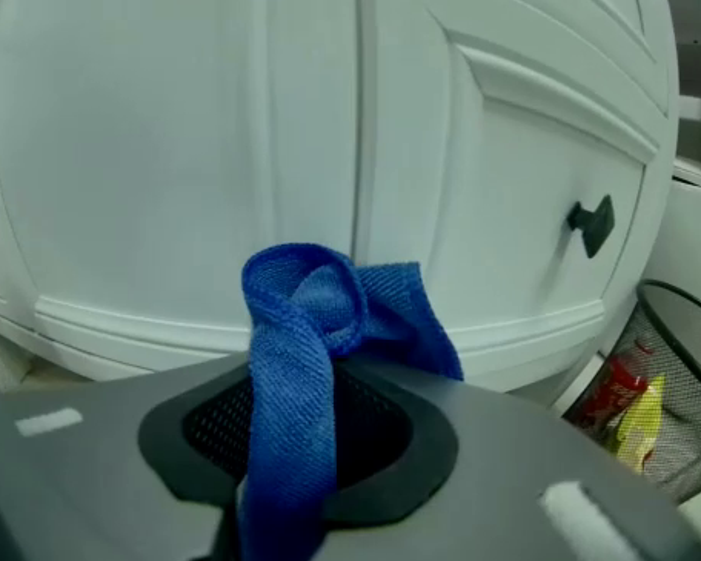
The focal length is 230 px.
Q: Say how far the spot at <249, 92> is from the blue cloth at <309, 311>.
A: 8.8 cm
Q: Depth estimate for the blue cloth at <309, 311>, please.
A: 9.5 cm
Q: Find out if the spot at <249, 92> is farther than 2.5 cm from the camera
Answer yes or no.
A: Yes
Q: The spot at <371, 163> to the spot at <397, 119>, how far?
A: 1.9 cm
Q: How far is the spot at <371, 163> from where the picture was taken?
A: 8.1 cm
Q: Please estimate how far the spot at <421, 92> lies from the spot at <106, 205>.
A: 15.2 cm
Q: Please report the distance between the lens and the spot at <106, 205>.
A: 7.2 cm
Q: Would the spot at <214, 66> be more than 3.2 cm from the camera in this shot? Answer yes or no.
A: Yes
